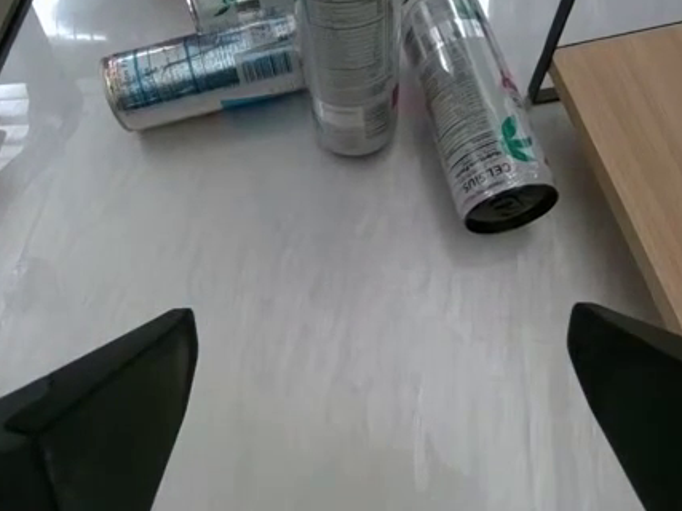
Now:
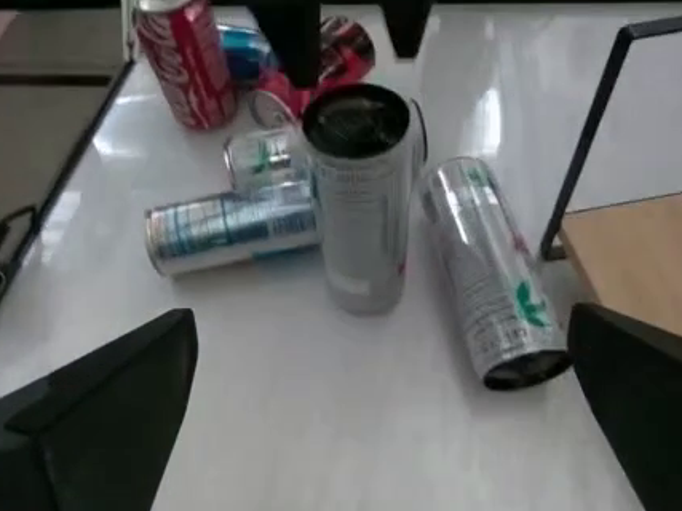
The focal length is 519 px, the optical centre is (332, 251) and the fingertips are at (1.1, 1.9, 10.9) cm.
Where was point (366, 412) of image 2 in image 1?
[349, 261]
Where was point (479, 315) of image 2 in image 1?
[463, 153]
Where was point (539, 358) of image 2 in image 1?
[522, 196]
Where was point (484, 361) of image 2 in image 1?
[466, 201]
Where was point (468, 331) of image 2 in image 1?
[451, 171]
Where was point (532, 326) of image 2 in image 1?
[517, 161]
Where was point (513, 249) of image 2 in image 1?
[500, 85]
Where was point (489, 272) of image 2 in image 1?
[474, 108]
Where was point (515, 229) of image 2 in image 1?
[502, 64]
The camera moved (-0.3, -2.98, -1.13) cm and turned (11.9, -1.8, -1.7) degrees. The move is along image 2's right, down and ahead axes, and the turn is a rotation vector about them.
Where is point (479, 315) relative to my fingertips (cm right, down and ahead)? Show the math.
In image 1: (463, 153)
Lens distortion: small
Corrected for the turn = (463, 153) rotated by (-11.9, 1.8, 1.7) degrees = (479, 266)
Parallax in y = 266 - 315 = -49 px
Pixels from centre = 266 - 251 = 15 px
Depth = (focal length × move down - pixels from centre × move ahead) / parallax = (519 × (-2.98) - 15 × (-1.13)) / (-49) = (-1546.62 - (-16.95)) / (-49) = -1529.67 / (-49) = 31.2 cm
Right of the camera = (x - centre x) × depth / focal length = (479 - 332) × 31.2 / 519 = 8.8 cm
Down from the camera = (y - centre y) × depth / focal length = (315 - 251) × 31.2 / 519 = 3.8 cm
Offset = (right, down, depth) - fingertips = (8.8, 3.8, 31.2) - (1.1, 1.9, 10.9) = (7.7, 1.9, 20.3) cm
Is that point where the fingertips would close? no
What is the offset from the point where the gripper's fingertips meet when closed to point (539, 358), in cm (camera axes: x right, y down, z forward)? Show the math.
In image 1: (522, 196)
Lens distortion: small
Corrected for the turn = (522, 196) rotated by (-11.9, 1.8, 1.7) degrees = (541, 310)
Parallax in y = 310 - 358 = -48 px
Pixels from centre = 310 - 251 = 59 px
Depth = (focal length × move down - pixels from centre × move ahead) / parallax = (519 × (-2.98) - 59 × (-1.13)) / (-48) = (-1546.62 - (-66.67)) / (-48) = -1479.95 / (-48) = 30.8 cm
Right of the camera = (x - centre x) × depth / focal length = (539 - 332) × 30.8 / 519 = 12.3 cm
Down from the camera = (y - centre y) × depth / focal length = (358 - 251) × 30.8 / 519 = 6.3 cm
Offset = (right, down, depth) - fingertips = (12.3, 6.3, 30.8) - (1.1, 1.9, 10.9) = (11.2, 4.4, 19.9) cm
Is that point where the fingertips would close? no
